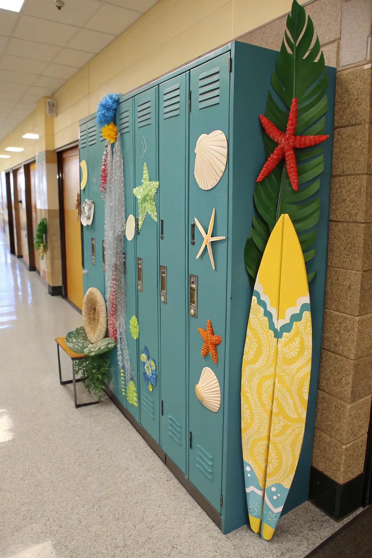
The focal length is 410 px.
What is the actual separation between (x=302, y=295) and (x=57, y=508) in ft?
5.88

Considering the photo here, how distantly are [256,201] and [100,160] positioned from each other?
181 centimetres

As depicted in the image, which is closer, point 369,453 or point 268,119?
point 268,119

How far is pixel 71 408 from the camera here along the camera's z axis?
11.1ft

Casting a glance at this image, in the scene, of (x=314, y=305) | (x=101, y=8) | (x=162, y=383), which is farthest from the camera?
(x=101, y=8)

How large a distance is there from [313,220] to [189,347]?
93cm

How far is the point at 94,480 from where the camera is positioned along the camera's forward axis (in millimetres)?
2512

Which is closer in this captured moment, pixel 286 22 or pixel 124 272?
pixel 286 22

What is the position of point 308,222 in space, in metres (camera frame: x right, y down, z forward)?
(0.57, -0.26, 1.90)

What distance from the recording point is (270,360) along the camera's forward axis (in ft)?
6.30

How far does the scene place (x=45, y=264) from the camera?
7496 mm

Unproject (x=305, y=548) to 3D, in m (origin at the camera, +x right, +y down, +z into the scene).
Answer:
(0.59, 1.33, 2.01)

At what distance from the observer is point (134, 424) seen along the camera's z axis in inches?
120

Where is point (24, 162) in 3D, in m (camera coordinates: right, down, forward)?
(-3.41, -2.47, 8.62)

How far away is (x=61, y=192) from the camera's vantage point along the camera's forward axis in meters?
6.80

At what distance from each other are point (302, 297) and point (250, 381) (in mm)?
471

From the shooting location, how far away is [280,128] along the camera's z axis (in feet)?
6.11

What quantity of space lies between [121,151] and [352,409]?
85.9 inches

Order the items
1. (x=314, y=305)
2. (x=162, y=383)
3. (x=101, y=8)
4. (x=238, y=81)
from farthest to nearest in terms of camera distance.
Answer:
(x=101, y=8), (x=162, y=383), (x=314, y=305), (x=238, y=81)

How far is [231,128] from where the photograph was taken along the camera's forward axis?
69.3 inches

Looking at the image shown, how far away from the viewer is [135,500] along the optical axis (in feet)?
7.65

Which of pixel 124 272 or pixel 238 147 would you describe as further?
pixel 124 272

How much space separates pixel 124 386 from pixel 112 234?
1.17m
